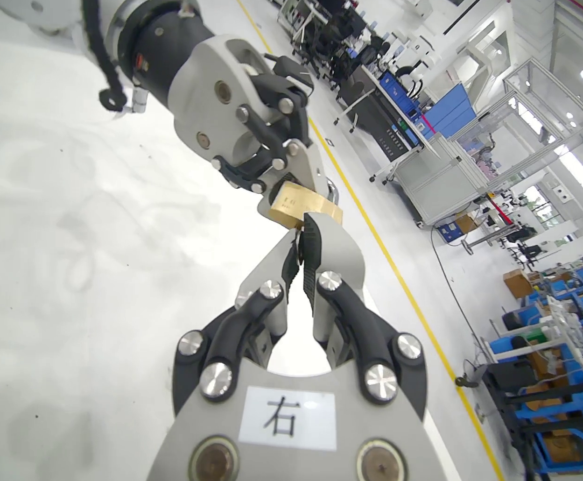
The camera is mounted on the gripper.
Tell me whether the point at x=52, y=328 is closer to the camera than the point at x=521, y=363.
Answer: yes
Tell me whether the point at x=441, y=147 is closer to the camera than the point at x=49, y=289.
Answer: no
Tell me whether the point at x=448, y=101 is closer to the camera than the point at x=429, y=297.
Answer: no
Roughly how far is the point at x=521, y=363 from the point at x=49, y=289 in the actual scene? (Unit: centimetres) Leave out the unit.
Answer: 261
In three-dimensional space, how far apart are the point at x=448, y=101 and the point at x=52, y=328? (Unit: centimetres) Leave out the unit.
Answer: 678
